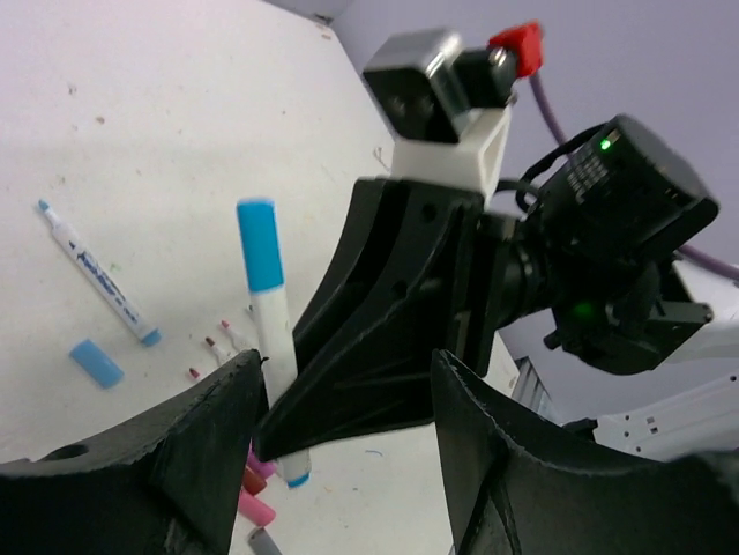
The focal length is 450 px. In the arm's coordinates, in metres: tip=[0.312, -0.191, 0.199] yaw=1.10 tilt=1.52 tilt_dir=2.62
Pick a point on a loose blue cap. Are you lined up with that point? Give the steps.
Loose blue cap: pixel (95, 362)
Going straight down, the gripper lands at: (301, 379)
Offset right in the picture ≈ -0.029 m
Offset up in the picture ≈ 0.054 m
Picture right, in the arm's axes = (cos(yaw), sin(yaw)) = (cos(1.10), sin(1.10)) = (0.454, 0.891)
Picture up, in the arm's axes = (-sin(yaw), cos(yaw)) = (-0.891, 0.454)
Move = offset right * picture right + offset up * picture up = -0.029 * (0.454, 0.891) + 0.054 * (-0.891, 0.454) = (-0.061, -0.001) m
Goal = tip + move = (0.312, -0.191) + (-0.061, -0.001) = (0.251, -0.192) m
Distance to move = sqrt((-0.061)^2 + (-0.001)^2) = 0.061 m
Lined up (within 0.02 m)? 0.061 >= 0.02, so no
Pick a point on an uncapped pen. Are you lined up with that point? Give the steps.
Uncapped pen: pixel (98, 274)
Going straight down, the gripper lands at: (301, 379)
Offset right in the picture ≈ -0.047 m
Offset up in the picture ≈ 0.107 m
Picture right, in the arm's axes = (cos(yaw), sin(yaw)) = (cos(1.10), sin(1.10)) = (0.454, 0.891)
Picture up, in the arm's axes = (-sin(yaw), cos(yaw)) = (-0.891, 0.454)
Move = offset right * picture right + offset up * picture up = -0.047 * (0.454, 0.891) + 0.107 * (-0.891, 0.454) = (-0.117, 0.007) m
Goal = tip + move = (0.312, -0.191) + (-0.117, 0.007) = (0.195, -0.184) m
Distance to move = sqrt((-0.117)^2 + 0.007^2) = 0.117 m
Lined up (within 0.02 m)? 0.117 >= 0.02, so no
